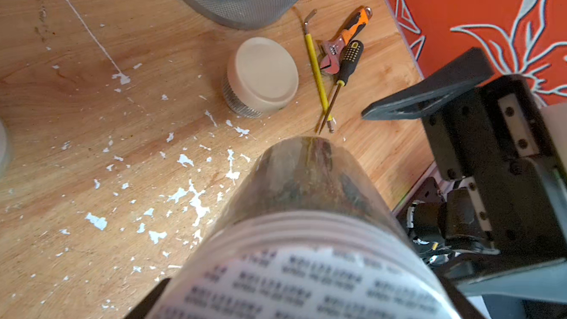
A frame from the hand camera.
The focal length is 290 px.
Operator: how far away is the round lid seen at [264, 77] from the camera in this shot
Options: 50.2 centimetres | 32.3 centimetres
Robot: 32.3 centimetres
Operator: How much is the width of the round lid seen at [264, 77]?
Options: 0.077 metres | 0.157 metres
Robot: 0.077 metres
